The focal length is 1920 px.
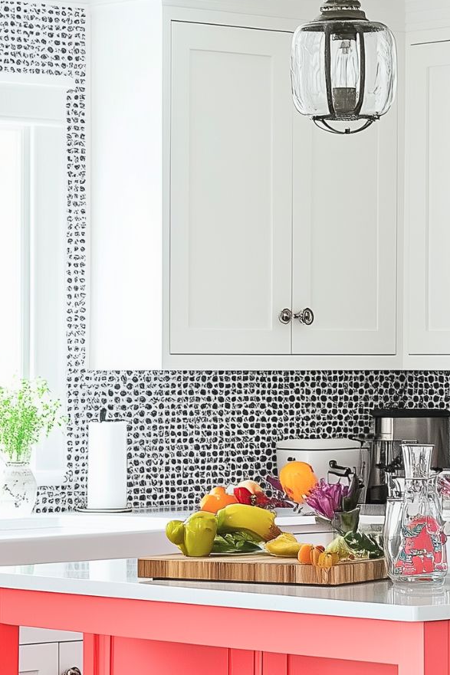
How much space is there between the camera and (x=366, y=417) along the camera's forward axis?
6.57 metres

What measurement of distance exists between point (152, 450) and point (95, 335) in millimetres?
419

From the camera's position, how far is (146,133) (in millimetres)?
5742

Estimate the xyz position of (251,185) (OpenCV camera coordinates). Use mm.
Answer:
(79, -459, 5853)

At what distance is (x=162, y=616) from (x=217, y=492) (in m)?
0.42

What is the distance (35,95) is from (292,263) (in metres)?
0.93

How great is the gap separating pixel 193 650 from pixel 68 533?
1.06m

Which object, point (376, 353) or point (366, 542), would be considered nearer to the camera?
point (366, 542)

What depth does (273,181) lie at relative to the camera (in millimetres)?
5899

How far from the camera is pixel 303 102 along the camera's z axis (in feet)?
13.2

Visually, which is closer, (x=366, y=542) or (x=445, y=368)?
(x=366, y=542)

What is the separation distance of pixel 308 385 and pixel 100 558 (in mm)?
1380

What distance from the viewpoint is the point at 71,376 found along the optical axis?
5970 mm

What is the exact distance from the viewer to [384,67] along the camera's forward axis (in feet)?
13.1

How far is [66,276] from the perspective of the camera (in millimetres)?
5971

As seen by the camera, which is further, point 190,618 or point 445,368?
point 445,368

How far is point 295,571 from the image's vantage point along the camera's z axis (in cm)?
365

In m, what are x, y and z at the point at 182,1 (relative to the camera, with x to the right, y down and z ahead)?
(-0.12, -0.99, 5.71)

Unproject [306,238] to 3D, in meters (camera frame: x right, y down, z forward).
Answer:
(0.25, -0.31, 5.96)

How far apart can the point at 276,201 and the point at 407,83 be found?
64 centimetres

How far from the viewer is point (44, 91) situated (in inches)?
234
